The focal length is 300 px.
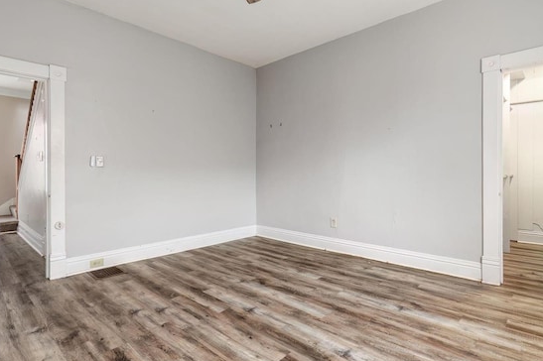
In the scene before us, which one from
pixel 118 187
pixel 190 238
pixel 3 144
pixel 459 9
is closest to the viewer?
pixel 459 9

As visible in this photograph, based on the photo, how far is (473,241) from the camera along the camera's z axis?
287 centimetres

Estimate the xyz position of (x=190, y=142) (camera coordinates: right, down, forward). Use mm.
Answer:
(-1131, -536, 4115)

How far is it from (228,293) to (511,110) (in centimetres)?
498

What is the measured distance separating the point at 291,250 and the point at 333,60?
8.59 ft

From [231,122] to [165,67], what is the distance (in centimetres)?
125

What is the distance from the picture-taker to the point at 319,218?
4150mm

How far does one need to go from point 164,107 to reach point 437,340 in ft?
12.0

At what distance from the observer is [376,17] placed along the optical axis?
130 inches

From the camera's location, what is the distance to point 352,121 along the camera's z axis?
3.74 metres

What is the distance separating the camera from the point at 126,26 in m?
3.43

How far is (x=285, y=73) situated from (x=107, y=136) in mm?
2634

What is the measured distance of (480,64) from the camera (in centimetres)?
277

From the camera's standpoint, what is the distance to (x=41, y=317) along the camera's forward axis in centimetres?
221

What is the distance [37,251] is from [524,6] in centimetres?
614

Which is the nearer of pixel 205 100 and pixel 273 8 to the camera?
pixel 273 8

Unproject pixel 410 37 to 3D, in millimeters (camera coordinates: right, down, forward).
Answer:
(1537, -1589, 3205)

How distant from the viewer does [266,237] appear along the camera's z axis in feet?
15.8

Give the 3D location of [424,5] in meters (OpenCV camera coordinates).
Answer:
(1.62, -1.86, 3.05)

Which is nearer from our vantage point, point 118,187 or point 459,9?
point 459,9

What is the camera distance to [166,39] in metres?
3.79

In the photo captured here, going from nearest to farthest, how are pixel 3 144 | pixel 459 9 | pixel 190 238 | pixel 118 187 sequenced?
pixel 459 9 < pixel 118 187 < pixel 190 238 < pixel 3 144

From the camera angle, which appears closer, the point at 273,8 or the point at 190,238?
the point at 273,8
